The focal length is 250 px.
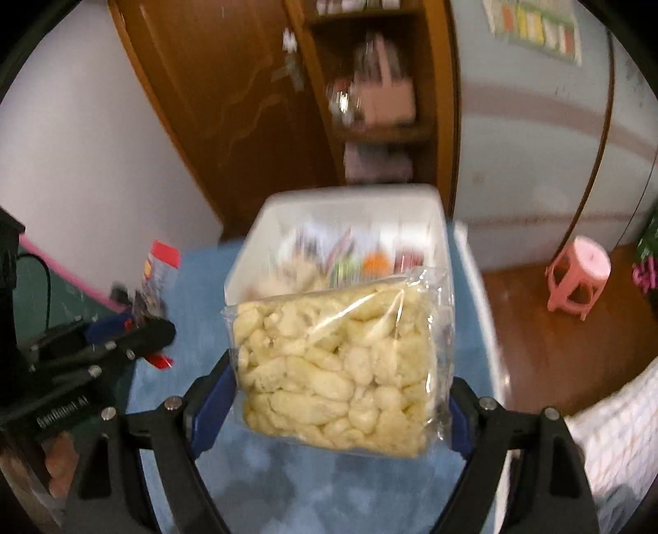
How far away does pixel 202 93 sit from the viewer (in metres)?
0.89

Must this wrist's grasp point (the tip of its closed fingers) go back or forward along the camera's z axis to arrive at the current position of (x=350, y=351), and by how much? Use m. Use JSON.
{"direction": "back", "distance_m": 0.048}

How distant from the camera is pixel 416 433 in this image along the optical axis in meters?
0.07

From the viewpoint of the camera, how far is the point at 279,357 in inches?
3.50

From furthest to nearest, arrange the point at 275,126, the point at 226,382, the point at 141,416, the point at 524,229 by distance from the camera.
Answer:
1. the point at 275,126
2. the point at 524,229
3. the point at 226,382
4. the point at 141,416

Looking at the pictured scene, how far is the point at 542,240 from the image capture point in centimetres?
87.2

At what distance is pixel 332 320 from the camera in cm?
8.6

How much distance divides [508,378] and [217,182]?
185.3 centimetres

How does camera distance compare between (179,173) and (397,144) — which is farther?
(179,173)

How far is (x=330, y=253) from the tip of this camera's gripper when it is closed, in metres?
0.30

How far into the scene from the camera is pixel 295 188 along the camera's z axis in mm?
1430

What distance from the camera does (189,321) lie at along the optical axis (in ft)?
1.46

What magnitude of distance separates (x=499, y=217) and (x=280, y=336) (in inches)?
40.12

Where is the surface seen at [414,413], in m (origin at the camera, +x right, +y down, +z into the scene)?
(0.029, 0.045, 0.075)

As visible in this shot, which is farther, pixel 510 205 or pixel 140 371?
pixel 510 205

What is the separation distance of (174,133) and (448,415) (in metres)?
1.61

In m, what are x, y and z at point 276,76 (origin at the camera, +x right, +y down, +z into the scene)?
(-0.250, -0.969, 0.865)

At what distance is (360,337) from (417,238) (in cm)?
38.8

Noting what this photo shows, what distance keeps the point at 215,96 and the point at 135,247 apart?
2.755ft

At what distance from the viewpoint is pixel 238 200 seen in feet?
4.88

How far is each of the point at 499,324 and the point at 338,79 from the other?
133.3cm

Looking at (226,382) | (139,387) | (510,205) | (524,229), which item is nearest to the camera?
(226,382)

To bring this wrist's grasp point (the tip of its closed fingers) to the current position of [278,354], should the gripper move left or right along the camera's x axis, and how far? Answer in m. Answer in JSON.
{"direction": "left", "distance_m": 0.020}

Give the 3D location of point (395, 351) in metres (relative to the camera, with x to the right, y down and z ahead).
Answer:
(0.021, 0.022, 0.077)

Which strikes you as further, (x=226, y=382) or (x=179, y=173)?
(x=179, y=173)

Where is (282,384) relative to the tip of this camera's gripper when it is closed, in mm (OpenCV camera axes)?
(-19, 1, -42)

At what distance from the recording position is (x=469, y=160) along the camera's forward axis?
62.4 centimetres
